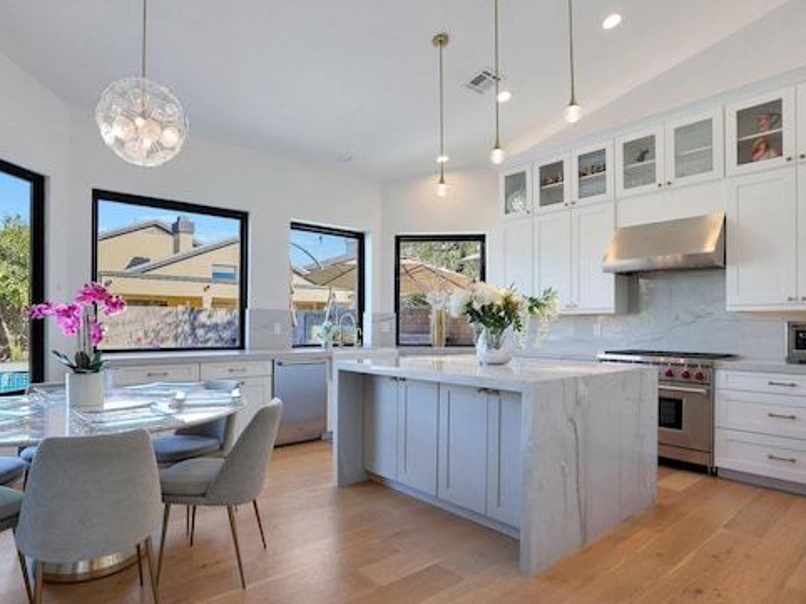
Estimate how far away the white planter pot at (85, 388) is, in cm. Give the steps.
Edge pixels: (65, 390), (105, 390)
Physical size ≈ 18.8 cm
Apparent size = 105 - 65 = 40 px
Focal length ≈ 470 px
Depth = focal length · physical size / apparent size = 470 · 18.8 / 40 = 220.9 cm
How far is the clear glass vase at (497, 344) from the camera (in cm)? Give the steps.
Edge pixels: (475, 346), (514, 346)
Physical size ≈ 23.4 cm
Apparent size = 514 - 475 = 39 px
Depth = focal length · physical size / apparent size = 470 · 23.4 / 39 = 282.0 cm
